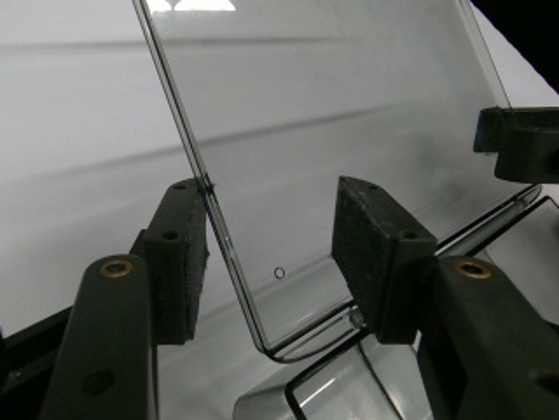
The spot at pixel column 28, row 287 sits 110 millimetres from the camera.
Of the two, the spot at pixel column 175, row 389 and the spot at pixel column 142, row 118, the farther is the spot at pixel column 142, row 118.
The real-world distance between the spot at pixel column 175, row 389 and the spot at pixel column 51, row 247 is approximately 61 millimetres.
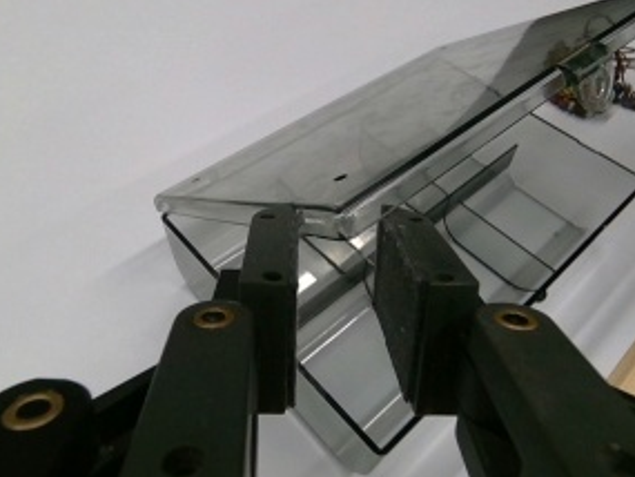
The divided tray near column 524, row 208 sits 270 millimetres from the camera.
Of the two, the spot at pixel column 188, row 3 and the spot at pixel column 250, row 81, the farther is the spot at pixel column 188, row 3.
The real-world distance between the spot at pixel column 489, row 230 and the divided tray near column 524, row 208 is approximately 52 millimetres.
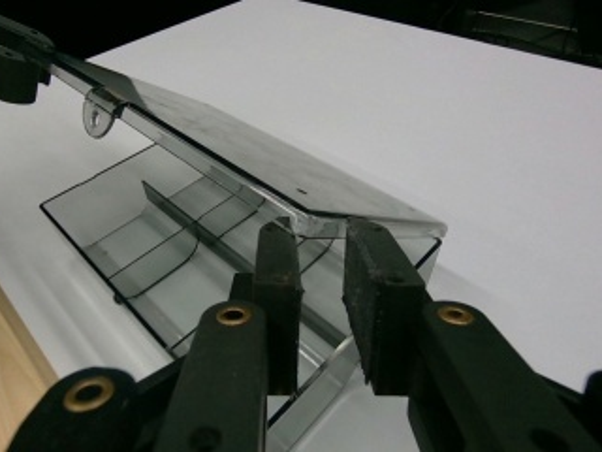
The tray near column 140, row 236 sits 263 millimetres from the camera.
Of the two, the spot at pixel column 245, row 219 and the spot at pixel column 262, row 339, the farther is the spot at pixel column 245, row 219.
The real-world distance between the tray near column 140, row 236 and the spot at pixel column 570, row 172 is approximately 300 millimetres.
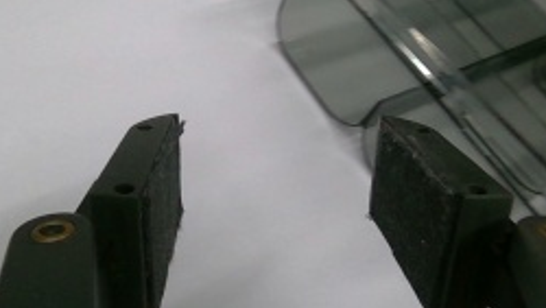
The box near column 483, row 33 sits 255 millimetres from the camera.
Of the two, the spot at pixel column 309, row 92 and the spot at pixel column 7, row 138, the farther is the spot at pixel column 309, row 92.
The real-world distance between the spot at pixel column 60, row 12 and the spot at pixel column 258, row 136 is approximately 91 millimetres.
